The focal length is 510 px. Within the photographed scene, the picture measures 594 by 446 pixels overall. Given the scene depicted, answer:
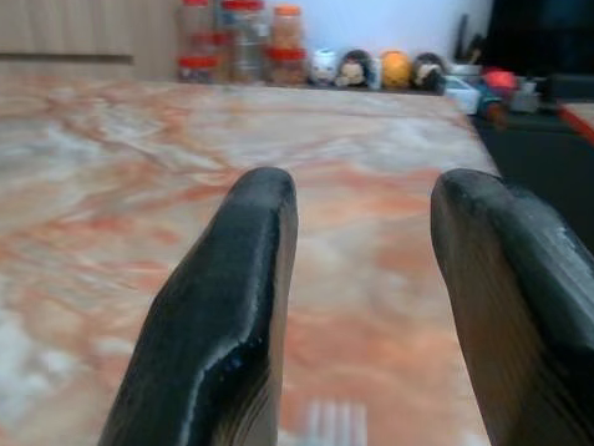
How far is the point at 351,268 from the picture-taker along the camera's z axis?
334 millimetres

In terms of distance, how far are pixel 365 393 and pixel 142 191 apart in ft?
0.952

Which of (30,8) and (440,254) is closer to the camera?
(440,254)

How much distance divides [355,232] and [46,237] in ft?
0.751

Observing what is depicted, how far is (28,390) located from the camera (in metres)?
0.237

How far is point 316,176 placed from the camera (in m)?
0.479

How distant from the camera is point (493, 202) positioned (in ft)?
0.255

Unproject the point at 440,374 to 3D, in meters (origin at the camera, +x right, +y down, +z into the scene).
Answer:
(0.070, 0.074, 0.249)

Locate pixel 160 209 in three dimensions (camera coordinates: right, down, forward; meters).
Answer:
(-0.113, -0.011, 0.413)

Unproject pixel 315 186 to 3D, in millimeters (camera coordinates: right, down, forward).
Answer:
(16, -33, 457)

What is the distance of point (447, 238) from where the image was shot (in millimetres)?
97

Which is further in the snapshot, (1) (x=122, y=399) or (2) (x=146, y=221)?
(2) (x=146, y=221)

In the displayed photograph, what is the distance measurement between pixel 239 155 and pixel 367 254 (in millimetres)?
232

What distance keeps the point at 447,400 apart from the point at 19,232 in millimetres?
321

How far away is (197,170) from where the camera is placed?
49.5 centimetres

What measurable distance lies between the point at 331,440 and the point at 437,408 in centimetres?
5.2

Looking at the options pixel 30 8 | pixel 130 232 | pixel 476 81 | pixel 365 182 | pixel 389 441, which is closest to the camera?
pixel 389 441

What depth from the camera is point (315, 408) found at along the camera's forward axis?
0.228 meters

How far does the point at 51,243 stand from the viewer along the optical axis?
361mm

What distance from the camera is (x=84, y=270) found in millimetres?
329

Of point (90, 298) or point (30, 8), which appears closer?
point (90, 298)

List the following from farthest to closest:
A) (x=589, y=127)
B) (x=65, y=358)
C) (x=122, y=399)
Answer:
(x=589, y=127) > (x=65, y=358) > (x=122, y=399)
